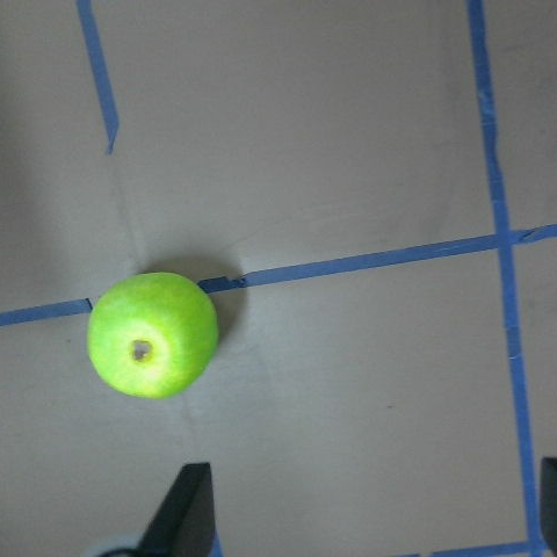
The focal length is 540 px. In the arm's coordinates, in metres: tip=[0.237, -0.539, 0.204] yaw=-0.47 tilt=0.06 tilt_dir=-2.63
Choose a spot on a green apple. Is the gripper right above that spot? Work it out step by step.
Green apple: pixel (153, 322)
Where the gripper would land: (363, 314)
Error right in the picture ~ -0.124 m
Error up in the picture ~ 0.011 m
Picture right, in the arm's axes = (cos(yaw), sin(yaw)) = (cos(-0.47), sin(-0.47)) = (0.892, -0.453)
Picture up, in the arm's axes = (-sin(yaw), cos(yaw)) = (0.453, 0.892)
Move = error right * picture right + error up * picture up = -0.124 * (0.892, -0.453) + 0.011 * (0.453, 0.892) = (-0.106, 0.066) m
New position = tip + move = (0.237, -0.539) + (-0.106, 0.066) = (0.131, -0.473) m
Length of the move = sqrt((-0.106)**2 + 0.066**2) = 0.125 m
Lined up (within 0.02 m)? 0.125 >= 0.02, so no
